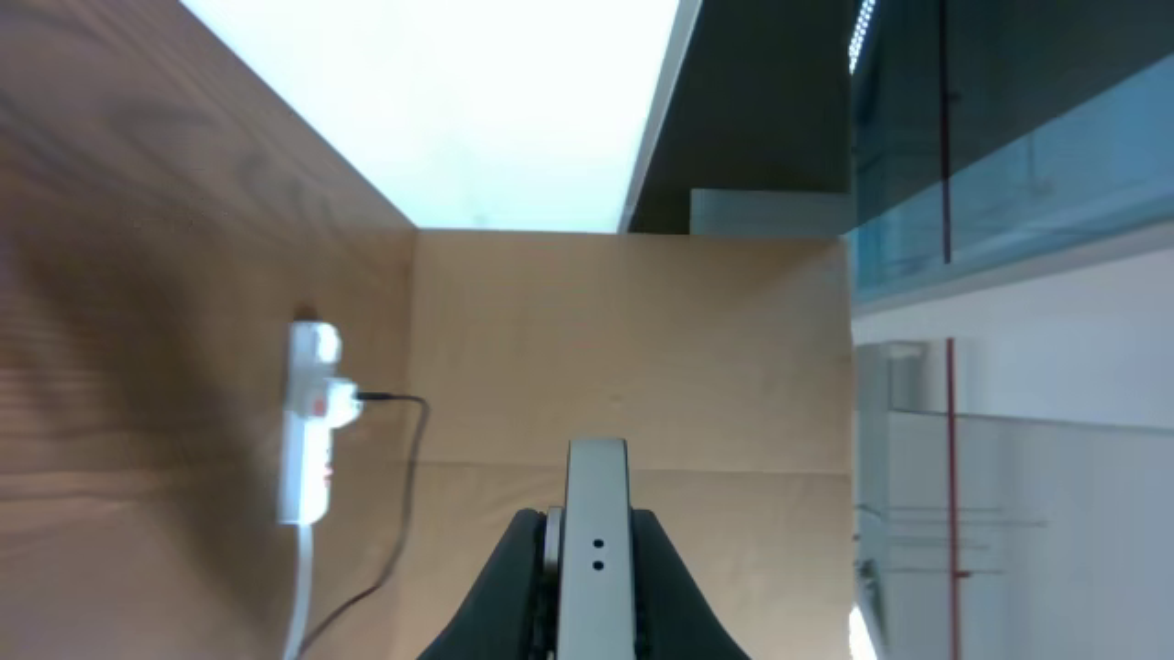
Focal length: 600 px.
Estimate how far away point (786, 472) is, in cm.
100.6
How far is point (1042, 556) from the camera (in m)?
2.650
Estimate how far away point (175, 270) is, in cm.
43.1
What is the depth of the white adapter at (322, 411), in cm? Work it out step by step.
True size ≈ 20.8 cm
Opposite edges: (315, 520), (329, 325)
Size in the image = √((329 - 315)² + (520 - 325)²) = 196 px
Depth = focal length × true size / size in the image = 600 × 20.8 / 196 = 63.7 cm
